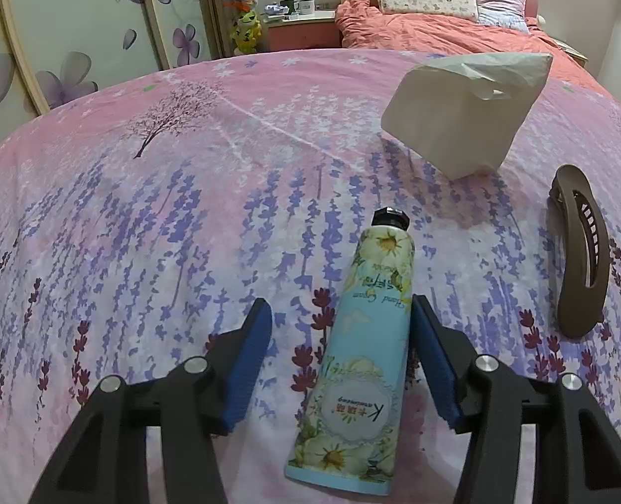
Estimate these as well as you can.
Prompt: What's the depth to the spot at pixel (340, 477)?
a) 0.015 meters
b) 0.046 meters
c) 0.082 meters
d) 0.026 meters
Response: c) 0.082 meters

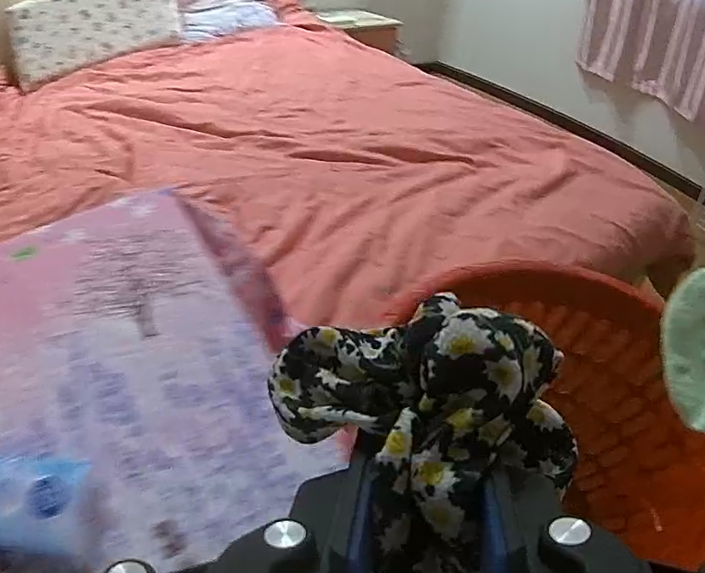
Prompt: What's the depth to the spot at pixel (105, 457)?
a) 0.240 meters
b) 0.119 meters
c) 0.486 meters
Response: a) 0.240 meters

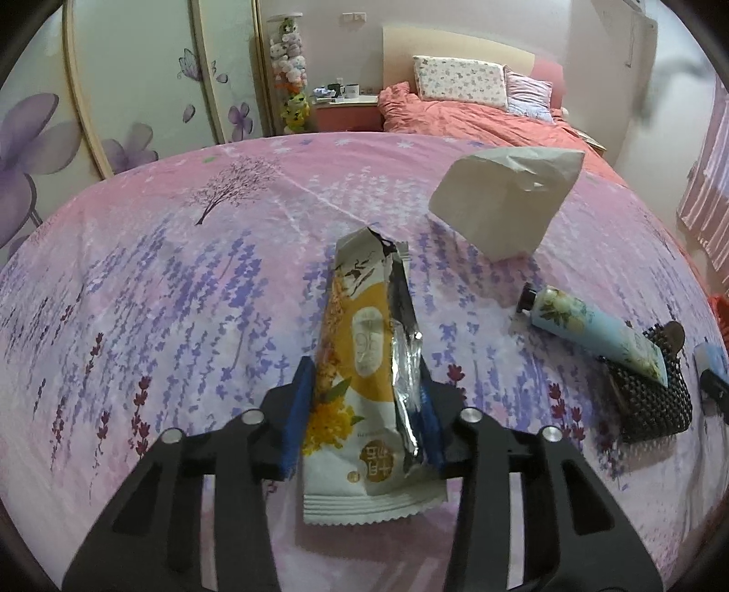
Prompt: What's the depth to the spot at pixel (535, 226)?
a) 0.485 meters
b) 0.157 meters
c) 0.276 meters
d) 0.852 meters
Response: b) 0.157 meters

